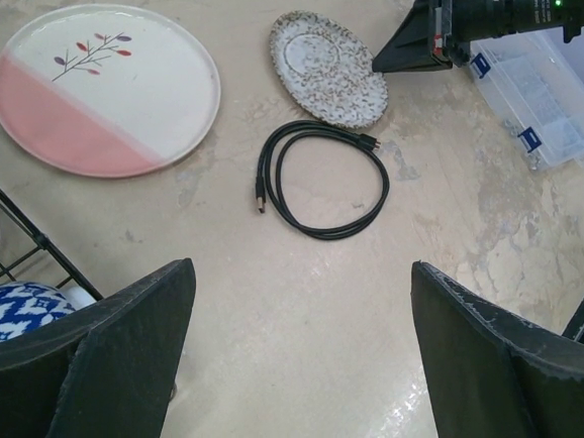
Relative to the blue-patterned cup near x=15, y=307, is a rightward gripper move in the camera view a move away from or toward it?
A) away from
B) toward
A) away from
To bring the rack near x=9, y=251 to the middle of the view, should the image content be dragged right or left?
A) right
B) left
A) right
